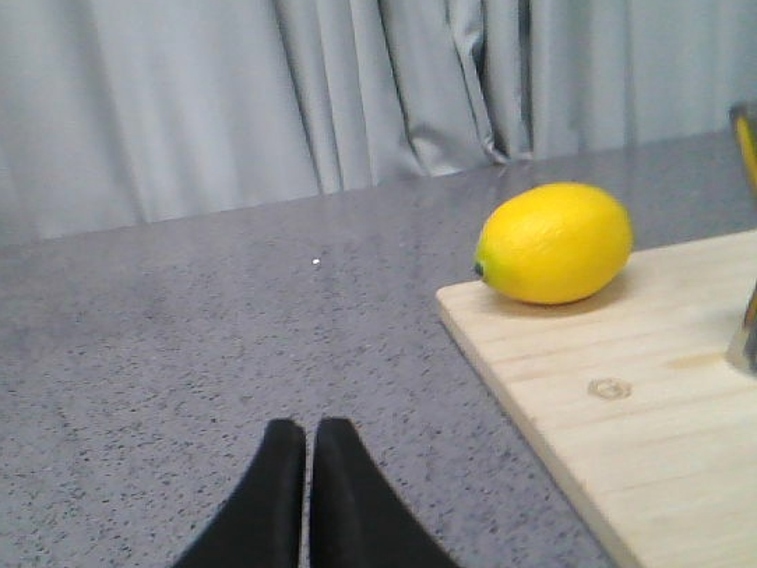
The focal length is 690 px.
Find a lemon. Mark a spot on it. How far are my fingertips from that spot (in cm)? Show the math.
Where the fingertips would meet: pixel (308, 467), depth: about 11.6 cm
Lemon: pixel (553, 243), depth: about 35.3 cm
Ahead = object depth - fingertip depth = 35.3 - 11.6 = 23.7 cm
Right of the fingertips: about 12.5 cm
Down from the fingertips: about -4.8 cm
Distance = sqrt(ahead^2 + right^2 + down^2) = sqrt(23.7^2 + 12.5^2 + (-4.8)^2) = 27.2 cm
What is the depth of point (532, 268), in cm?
35.7
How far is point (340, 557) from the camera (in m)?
0.078
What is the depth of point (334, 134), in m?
0.732
